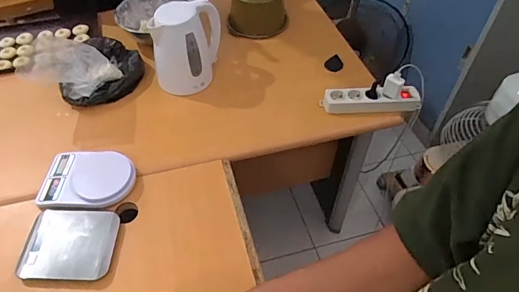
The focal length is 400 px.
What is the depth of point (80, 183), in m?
0.854
